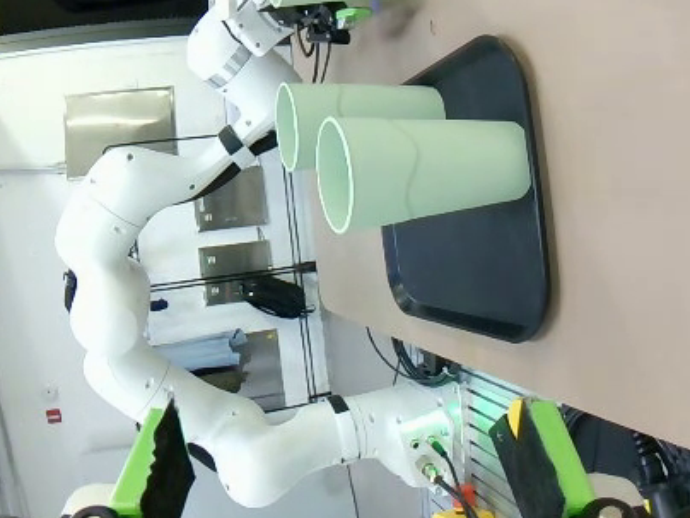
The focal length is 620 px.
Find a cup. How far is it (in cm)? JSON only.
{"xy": [386, 173], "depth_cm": 42.8}
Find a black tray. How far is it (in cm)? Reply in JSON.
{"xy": [468, 270], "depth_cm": 60.6}
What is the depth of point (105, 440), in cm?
410.2
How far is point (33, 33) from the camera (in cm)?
394.9
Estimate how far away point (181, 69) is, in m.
4.302
